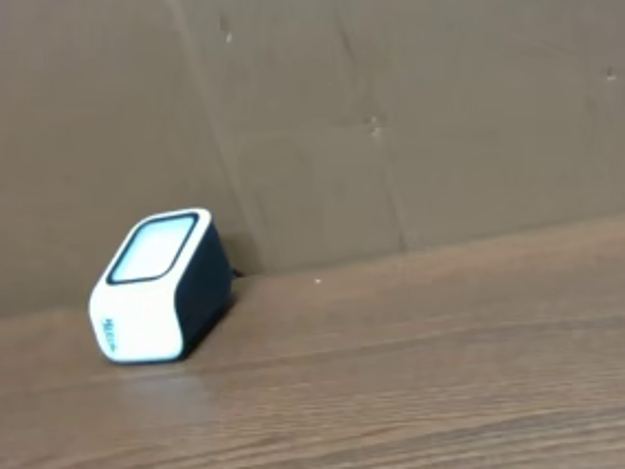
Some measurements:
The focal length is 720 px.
[request] Of the two, pixel <346, 170> and pixel <612, 271>, which one is farther back?
[reply] It's pixel <346, 170>.
[request] How far is it from pixel <64, 456> over to pixel <612, 271>?
[reply] They're about 41.0 centimetres apart.
[request] Tell me how far into the scene pixel <412, 190> sits, measured from the camera.
[reply] Pixel <412, 190> sits about 62.9 centimetres away.
[request] How far apart, point to point, are pixel <480, 137> and pixel <346, 170>?
[reply] Roughly 12.2 centimetres.
[request] Please compute the straight-line distance between pixel <527, 267> and pixel <412, 190>.
[reply] ~13.0 centimetres
[request] Identify the one closer to the camera: pixel <78, 102> or pixel <64, 456>.
[reply] Should be pixel <64, 456>.
